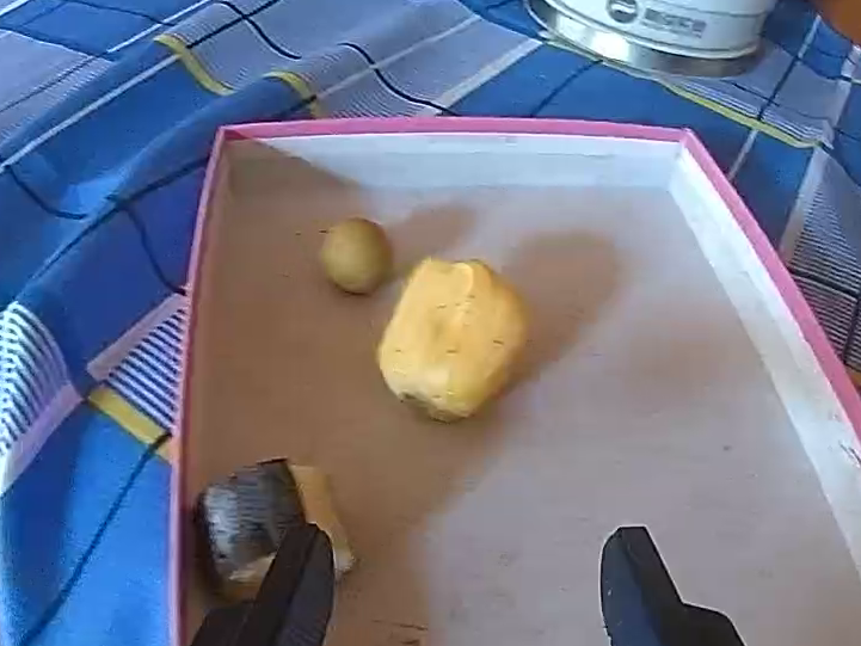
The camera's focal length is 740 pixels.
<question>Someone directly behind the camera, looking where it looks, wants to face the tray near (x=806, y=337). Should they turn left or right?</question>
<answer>right</answer>
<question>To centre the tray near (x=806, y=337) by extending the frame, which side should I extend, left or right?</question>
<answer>right</answer>
